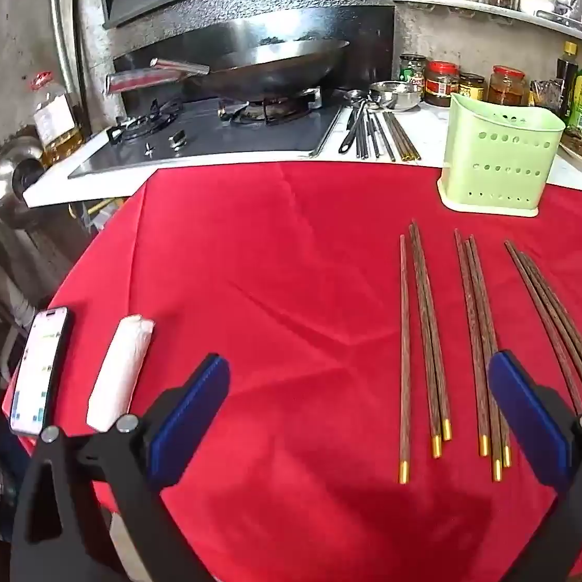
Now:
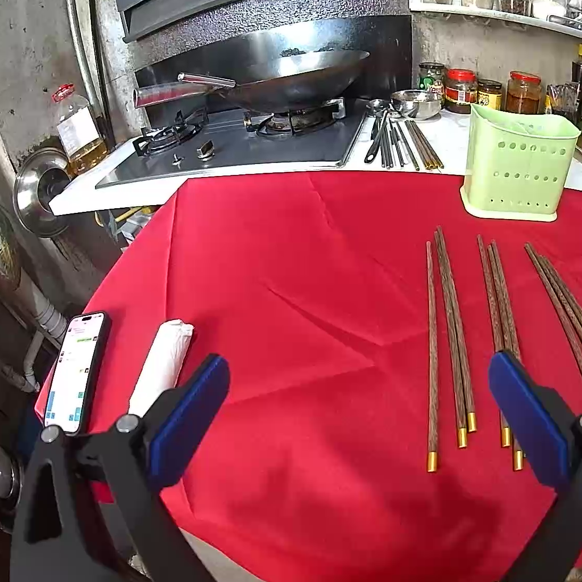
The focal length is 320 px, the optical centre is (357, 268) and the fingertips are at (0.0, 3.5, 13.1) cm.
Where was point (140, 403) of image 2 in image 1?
[98, 403]
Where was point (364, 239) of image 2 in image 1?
[334, 232]
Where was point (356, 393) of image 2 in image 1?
[323, 396]
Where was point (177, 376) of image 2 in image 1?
[136, 374]
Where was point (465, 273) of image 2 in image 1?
[441, 270]
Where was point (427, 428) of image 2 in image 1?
[398, 435]
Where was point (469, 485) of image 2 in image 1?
[444, 497]
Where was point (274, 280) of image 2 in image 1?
[238, 275]
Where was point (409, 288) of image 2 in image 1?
[381, 285]
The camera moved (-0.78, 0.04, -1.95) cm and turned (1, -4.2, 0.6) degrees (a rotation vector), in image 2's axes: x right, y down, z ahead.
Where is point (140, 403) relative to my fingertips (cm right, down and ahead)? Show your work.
Match in image 1: (98, 403)
Lens distortion: too large to triangulate
Estimated depth ≈ 20.9 cm
Right of the camera ≈ -18.5 cm
Down from the camera ≈ 11.5 cm
From the fingertips = (right, down, depth) - fingertips = (-18.5, 11.5, 20.9) - (0.0, 3.5, 13.1) = (-18.5, 8.0, 7.8) cm
Is that point where the fingertips would close? no
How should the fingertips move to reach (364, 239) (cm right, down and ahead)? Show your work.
Match in image 1: (334, 232)
Lens distortion: small
Without the rotation = (334, 232) rotated by (-1, 4.2, -0.6) degrees = (357, 238)
Parallax in x = 357 - 364 = -7 px, too small to triangulate
Estimated depth ≈ 38.6 cm
Right of the camera = (x - centre x) · depth / focal length = (364 - 357) · 38.6 / 320 = 0.8 cm
Down from the camera = (y - centre y) · depth / focal length = (239 - 268) · 38.6 / 320 = -3.5 cm
From the fingertips = (right, down, depth) - fingertips = (0.8, -3.5, 38.6) - (0.0, 3.5, 13.1) = (0.8, -7.0, 25.5) cm
Is that point where the fingertips would close? no
